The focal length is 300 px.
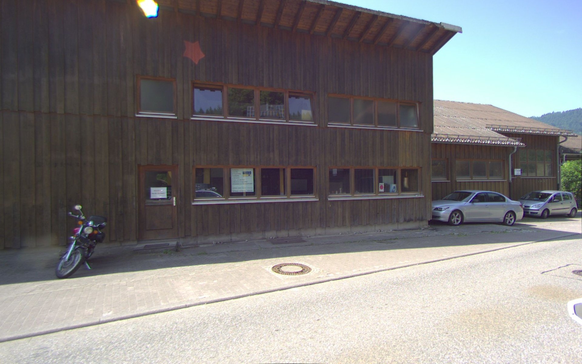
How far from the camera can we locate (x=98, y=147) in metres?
7.94

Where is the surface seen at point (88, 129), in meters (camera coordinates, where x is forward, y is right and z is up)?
(7.87, -5.41, 1.37)

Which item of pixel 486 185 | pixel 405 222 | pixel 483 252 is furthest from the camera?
pixel 486 185

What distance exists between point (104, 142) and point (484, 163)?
57.3 feet

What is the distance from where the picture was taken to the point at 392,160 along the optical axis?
1107 centimetres

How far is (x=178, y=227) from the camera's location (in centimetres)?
861

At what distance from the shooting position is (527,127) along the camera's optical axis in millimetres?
19860

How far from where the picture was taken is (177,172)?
8569 millimetres

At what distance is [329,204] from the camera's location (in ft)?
33.5

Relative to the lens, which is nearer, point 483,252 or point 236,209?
point 483,252

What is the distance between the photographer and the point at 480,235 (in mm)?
9744

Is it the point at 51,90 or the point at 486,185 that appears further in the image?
the point at 486,185

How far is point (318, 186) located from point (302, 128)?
1.93m

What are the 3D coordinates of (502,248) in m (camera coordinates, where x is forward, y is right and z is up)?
(7.97, 5.58, -1.64)

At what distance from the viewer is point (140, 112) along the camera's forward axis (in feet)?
27.1

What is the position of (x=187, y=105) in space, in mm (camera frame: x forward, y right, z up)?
(8727, -3079, 2221)

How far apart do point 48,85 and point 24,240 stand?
381cm

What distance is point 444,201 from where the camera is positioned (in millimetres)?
12321

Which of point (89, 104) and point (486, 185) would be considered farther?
point (486, 185)

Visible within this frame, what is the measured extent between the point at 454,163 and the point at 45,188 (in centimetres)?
1845

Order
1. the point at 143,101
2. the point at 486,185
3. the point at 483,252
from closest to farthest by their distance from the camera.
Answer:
the point at 483,252 < the point at 143,101 < the point at 486,185

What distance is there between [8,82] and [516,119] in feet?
89.1

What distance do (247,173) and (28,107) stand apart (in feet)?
18.9
